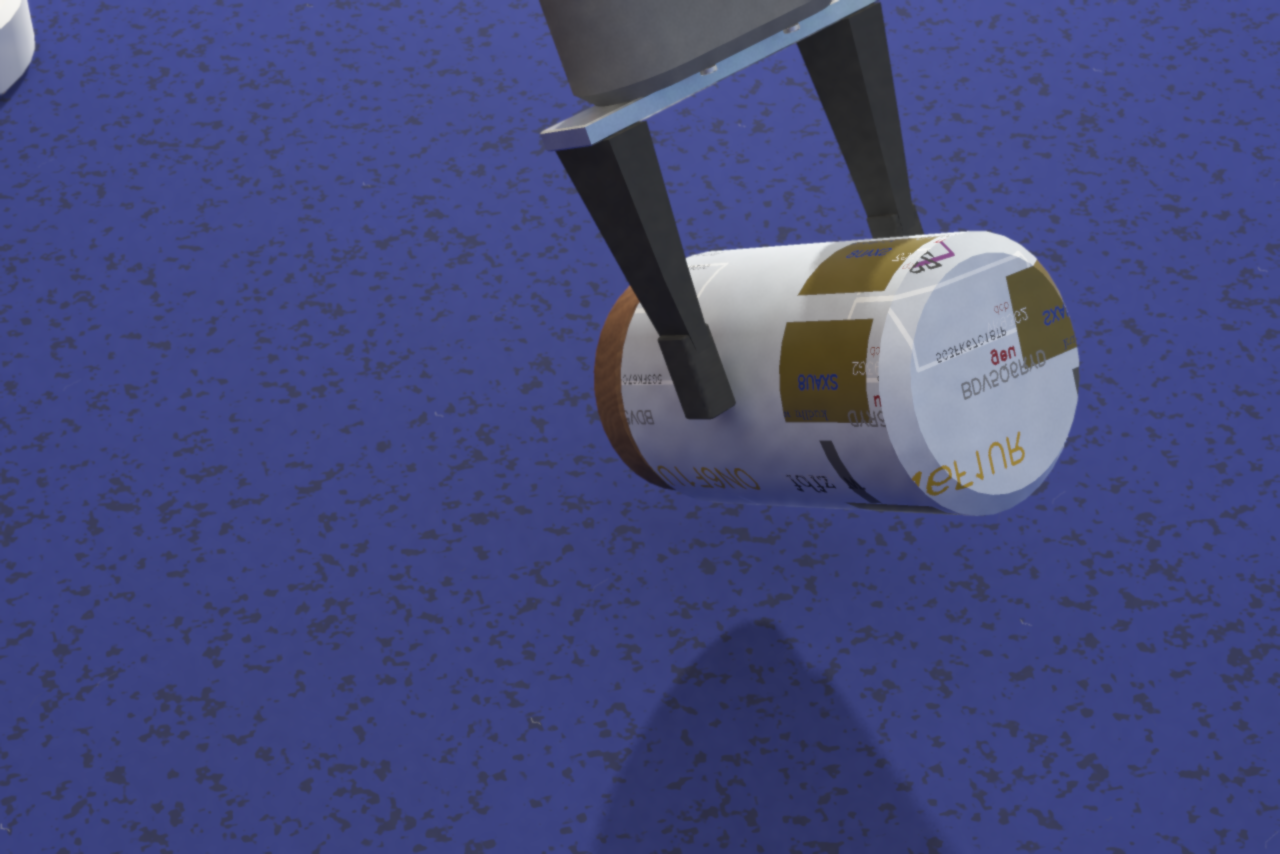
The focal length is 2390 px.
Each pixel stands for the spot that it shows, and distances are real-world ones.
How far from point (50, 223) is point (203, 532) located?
0.692 feet

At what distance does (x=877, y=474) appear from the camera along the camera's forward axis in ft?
2.152

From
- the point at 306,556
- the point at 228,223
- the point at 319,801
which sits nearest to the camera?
the point at 319,801

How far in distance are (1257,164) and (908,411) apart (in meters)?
0.383

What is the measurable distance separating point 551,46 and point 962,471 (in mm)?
460

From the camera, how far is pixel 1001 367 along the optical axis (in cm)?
65.9

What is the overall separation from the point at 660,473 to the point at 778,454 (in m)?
0.063

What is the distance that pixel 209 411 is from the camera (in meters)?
0.852

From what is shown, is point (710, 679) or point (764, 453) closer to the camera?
point (764, 453)

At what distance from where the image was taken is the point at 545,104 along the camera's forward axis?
3.331 feet

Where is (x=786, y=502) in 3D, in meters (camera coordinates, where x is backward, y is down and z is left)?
(-0.711, 0.022, -0.043)

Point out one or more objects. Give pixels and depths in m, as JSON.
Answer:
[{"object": "jar", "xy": [856, 377], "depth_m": 0.646}]

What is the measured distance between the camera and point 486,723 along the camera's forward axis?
2.382ft

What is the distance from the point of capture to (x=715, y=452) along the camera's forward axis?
70.4 cm

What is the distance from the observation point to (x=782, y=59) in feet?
3.413

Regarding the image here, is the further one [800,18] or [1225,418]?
[1225,418]

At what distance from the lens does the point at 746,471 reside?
70.0 cm

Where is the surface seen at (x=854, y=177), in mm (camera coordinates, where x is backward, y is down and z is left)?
(-728, -76, -65)
